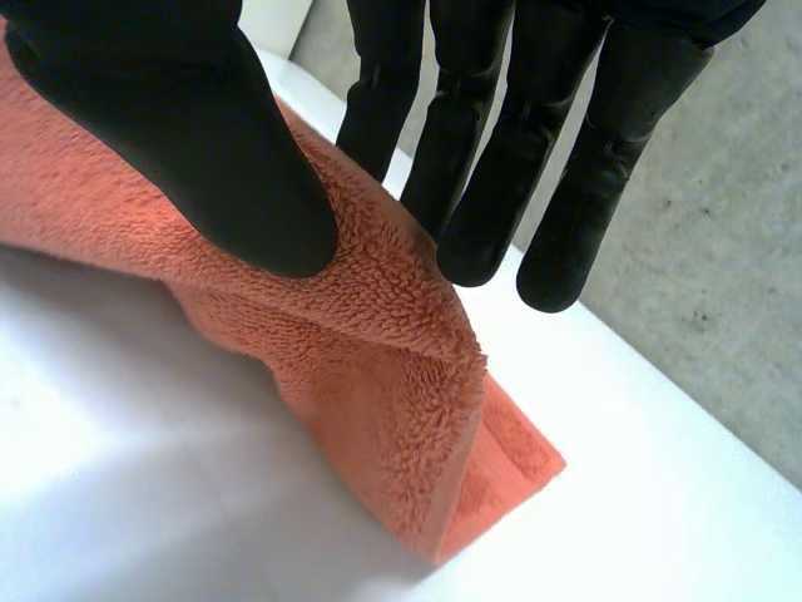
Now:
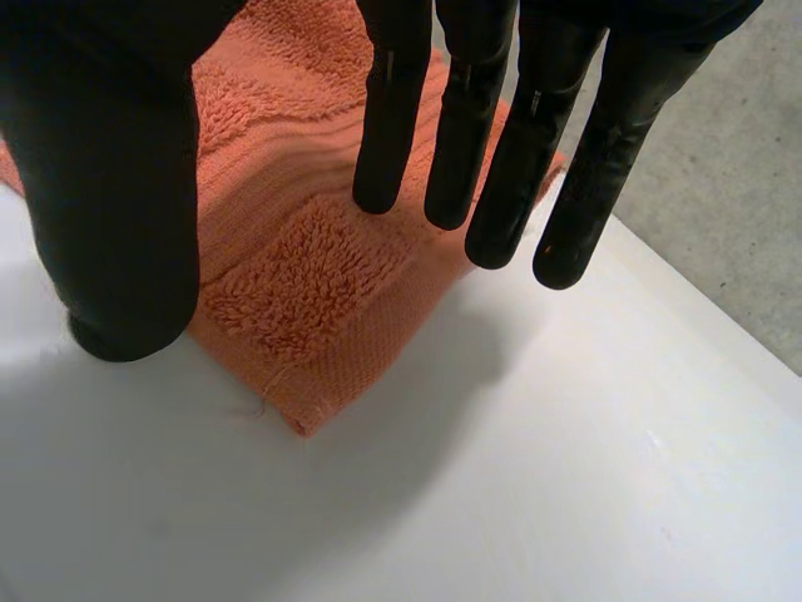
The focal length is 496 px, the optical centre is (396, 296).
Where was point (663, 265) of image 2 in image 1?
[758, 464]
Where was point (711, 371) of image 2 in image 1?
out of view
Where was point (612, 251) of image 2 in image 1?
[710, 458]
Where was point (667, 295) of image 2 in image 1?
[769, 503]
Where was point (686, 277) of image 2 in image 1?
[781, 473]
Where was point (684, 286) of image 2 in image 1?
[783, 488]
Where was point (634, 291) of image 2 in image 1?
[739, 507]
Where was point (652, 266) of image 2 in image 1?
[749, 469]
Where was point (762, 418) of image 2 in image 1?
out of view
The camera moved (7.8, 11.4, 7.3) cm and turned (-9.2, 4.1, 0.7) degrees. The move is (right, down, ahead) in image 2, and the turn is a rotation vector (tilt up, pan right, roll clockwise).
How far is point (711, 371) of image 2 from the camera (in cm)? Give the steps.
Same point in image 1: out of view, so can't triangulate
Depth by eye ~ 38.0 cm
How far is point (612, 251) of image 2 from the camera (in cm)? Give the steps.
Same point in image 1: (710, 458)
Lens distortion: small
Without the rotation = (710, 458) rotated by (9.2, -4.1, -0.7) degrees = (653, 366)
Parallax in y = 366 - 251 = 115 px
Pixels from centre = 366 - 296 = 70 px
Depth = (focal length * move down - pixels from centre * move ahead) / parallax = (496 * 11.4 - 70 * 7.3) / 115 = (5654.4 - 511) / 115 = 5143.4 / 115 = 44.7 cm
